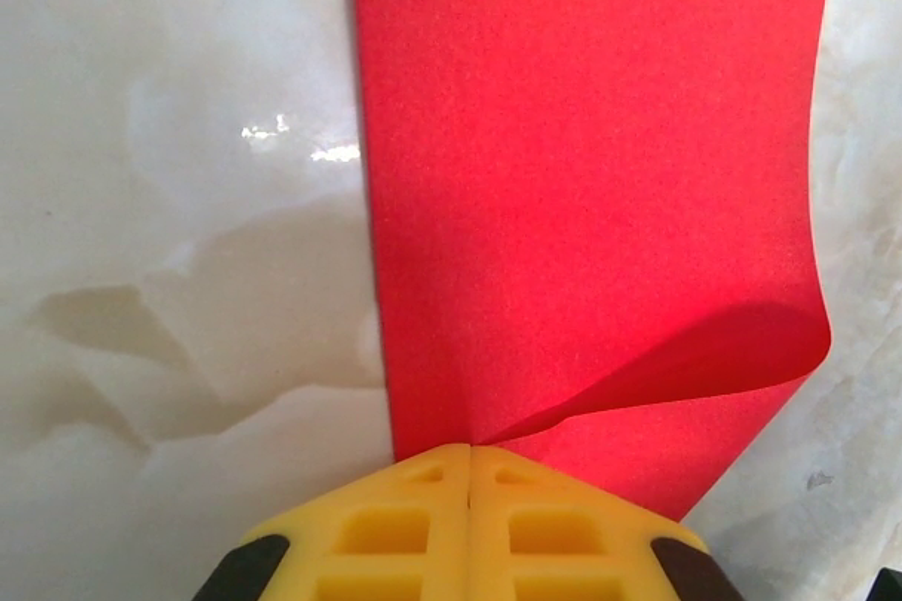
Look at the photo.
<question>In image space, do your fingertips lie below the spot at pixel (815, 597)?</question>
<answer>No.</answer>
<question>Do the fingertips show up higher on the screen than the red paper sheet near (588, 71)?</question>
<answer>No.</answer>
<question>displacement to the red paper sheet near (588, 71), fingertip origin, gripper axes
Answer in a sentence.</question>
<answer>Move 0.7 in right, 2.3 in up and 0.9 in forward.</answer>
